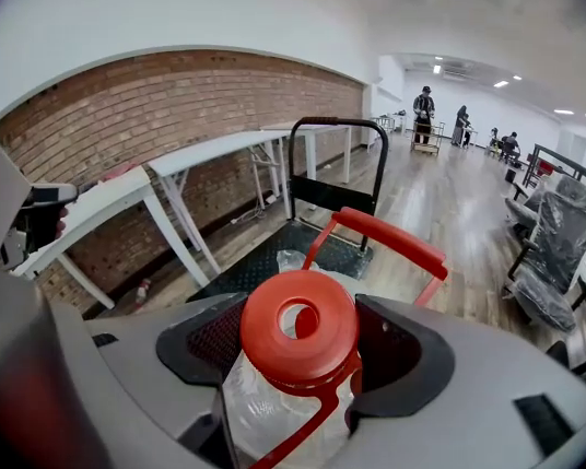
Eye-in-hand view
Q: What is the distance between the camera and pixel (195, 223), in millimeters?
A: 1252 mm
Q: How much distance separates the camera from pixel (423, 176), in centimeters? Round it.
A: 194 cm
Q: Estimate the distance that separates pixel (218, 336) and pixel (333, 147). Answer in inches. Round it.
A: 112 in
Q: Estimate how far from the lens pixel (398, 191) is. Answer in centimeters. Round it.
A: 167 cm
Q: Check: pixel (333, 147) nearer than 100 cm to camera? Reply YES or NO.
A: NO
